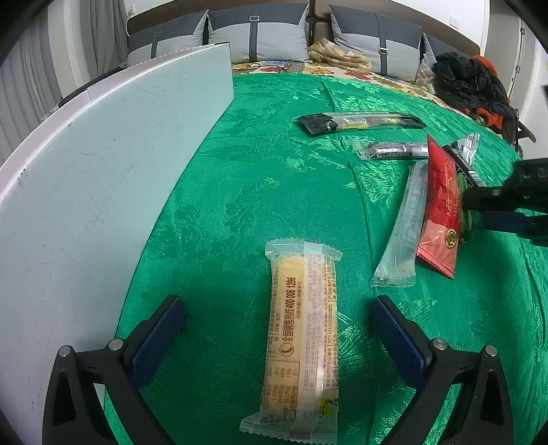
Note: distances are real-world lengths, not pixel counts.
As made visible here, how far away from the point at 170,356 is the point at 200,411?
0.03 meters

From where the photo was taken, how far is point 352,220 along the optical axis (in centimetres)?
14.4

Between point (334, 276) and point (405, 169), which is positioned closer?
point (334, 276)

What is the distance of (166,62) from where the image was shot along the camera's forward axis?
0.383 feet

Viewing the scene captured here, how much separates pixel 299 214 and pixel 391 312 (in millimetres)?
88

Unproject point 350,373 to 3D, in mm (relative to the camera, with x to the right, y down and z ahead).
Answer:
(38, 74, 84)

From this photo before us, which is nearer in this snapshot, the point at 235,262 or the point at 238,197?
the point at 235,262

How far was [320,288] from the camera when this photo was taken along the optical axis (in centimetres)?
9.8

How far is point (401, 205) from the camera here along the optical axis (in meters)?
0.14

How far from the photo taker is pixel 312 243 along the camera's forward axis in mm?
115

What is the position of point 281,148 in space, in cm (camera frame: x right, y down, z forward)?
(0.7, -7.1, 20.2)

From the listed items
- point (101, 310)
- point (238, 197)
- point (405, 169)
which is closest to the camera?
point (101, 310)

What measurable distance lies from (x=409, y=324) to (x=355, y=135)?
0.693 ft

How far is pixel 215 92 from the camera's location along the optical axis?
8.78 inches

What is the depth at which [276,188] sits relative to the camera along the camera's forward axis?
165 mm

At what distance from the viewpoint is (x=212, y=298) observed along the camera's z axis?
0.366 feet

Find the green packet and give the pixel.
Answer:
[466, 222]

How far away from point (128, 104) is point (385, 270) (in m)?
0.18
